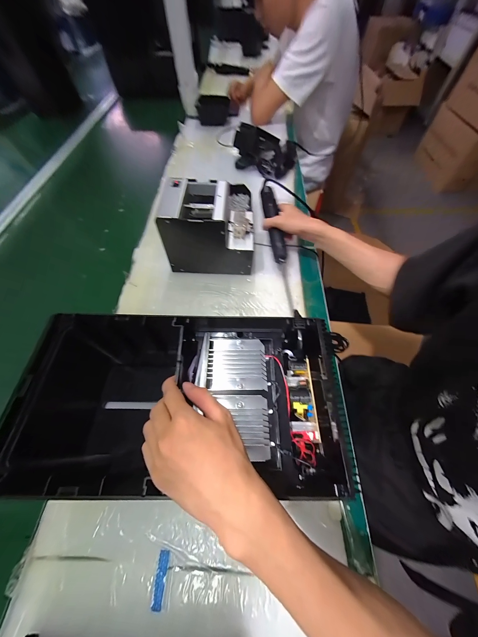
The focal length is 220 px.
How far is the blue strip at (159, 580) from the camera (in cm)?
26.2
